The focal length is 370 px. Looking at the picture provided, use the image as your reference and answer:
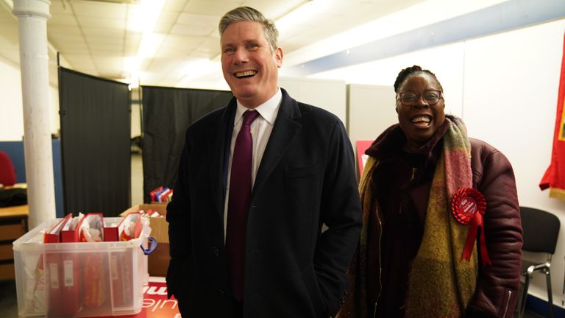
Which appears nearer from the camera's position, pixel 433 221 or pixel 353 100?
pixel 433 221

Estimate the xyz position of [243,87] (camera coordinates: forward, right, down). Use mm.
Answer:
(1136, -119, -221)

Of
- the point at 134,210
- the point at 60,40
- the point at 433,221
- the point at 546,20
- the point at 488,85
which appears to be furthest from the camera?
the point at 60,40

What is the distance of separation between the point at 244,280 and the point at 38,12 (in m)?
2.22

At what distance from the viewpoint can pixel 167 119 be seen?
3.36m

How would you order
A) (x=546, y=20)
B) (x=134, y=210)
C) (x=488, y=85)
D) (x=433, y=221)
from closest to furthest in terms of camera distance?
(x=433, y=221) → (x=134, y=210) → (x=546, y=20) → (x=488, y=85)

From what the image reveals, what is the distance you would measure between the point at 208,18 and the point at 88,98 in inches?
126

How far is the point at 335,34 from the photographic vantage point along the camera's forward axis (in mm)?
6219

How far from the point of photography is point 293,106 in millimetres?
1195

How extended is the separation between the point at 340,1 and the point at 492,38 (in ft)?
6.35

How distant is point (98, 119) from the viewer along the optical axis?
2.79m

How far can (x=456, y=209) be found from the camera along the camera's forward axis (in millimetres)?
1239

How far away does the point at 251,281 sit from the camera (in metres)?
1.04

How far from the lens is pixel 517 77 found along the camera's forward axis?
315 centimetres

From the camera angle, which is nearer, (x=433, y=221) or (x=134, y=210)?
(x=433, y=221)

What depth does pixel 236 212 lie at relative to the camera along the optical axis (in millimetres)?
1104

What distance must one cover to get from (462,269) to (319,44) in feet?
20.1

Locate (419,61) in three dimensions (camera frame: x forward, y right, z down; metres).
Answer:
(4.35, 1.62, -1.15)

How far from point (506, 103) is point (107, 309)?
3410mm

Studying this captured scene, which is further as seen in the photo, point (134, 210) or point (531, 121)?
point (531, 121)

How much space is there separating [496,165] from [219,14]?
185 inches

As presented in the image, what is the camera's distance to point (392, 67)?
15.8 ft

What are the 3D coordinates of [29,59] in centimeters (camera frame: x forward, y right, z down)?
(224, -154, -60)
